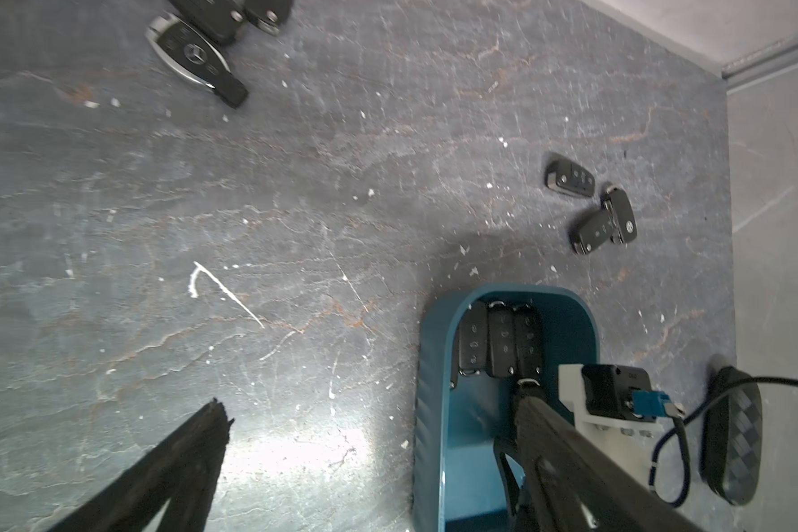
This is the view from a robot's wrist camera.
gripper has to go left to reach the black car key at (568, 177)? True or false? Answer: false
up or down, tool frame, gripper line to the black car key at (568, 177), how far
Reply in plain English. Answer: The up/down move of the end effector in its own frame that lines it up with the black car key at (568, 177) is 0.3cm up.
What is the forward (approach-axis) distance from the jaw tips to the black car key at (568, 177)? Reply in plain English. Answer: Projected onto the approach axis, the distance from the fingertips to the black car key at (568, 177) comes to 27.8cm.
